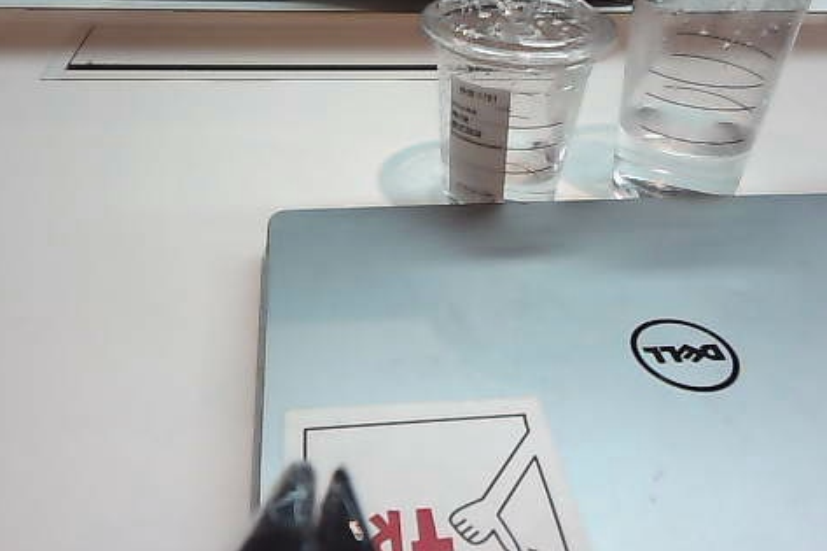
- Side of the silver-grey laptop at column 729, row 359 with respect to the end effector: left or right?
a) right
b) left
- a) right
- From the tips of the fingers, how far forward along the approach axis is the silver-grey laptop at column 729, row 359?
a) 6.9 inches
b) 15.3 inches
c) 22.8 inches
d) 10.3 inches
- a) 6.9 inches
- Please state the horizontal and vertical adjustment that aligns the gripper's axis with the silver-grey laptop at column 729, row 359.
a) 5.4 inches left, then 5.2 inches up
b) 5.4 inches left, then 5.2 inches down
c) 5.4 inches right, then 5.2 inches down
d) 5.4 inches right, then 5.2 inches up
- c) 5.4 inches right, then 5.2 inches down
